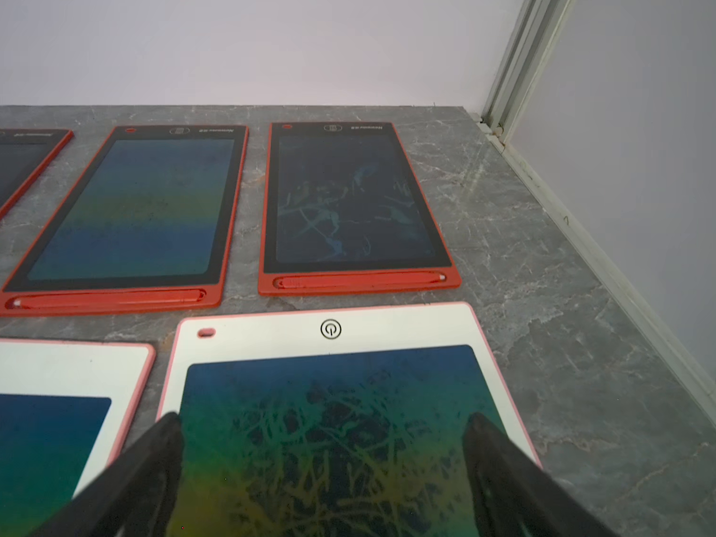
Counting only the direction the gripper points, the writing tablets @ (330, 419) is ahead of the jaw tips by 5.0 cm.
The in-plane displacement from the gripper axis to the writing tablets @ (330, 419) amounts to 0.5 cm to the right and 5.9 cm down.
